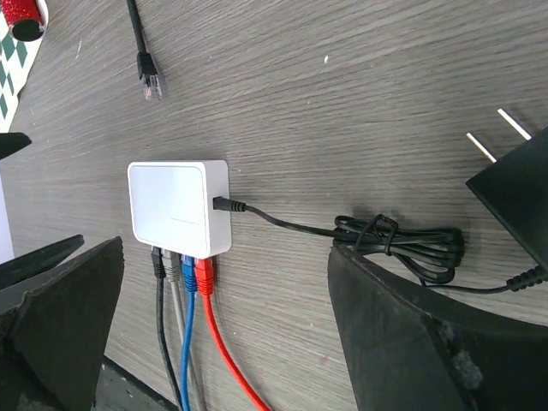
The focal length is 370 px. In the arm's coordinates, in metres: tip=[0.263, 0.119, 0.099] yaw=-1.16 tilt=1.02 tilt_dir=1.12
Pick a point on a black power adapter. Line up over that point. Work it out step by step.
Black power adapter: at (533, 187)
Going straight down, the gripper lands at: (336, 218)
Offset right in the picture ≈ 0.088 m
Offset up in the picture ≈ 0.028 m
Picture right, in the arm's axes = (cos(yaw), sin(yaw)) = (cos(-1.16), sin(-1.16)) = (0.399, -0.917)
Picture up, in the arm's axes = (-sin(yaw), cos(yaw)) = (0.917, 0.399)
Move = offset right · picture right + offset up · picture up = 0.088 · (0.399, -0.917) + 0.028 · (0.917, 0.399) = (0.061, -0.070) m
Target = tip + move = (0.263, 0.119) + (0.061, -0.070) = (0.324, 0.049) m
Distance to move = √(0.061² + (-0.070)²) = 0.093 m
Already lined up (within 0.02 m)? 0.093 ≥ 0.02, so no
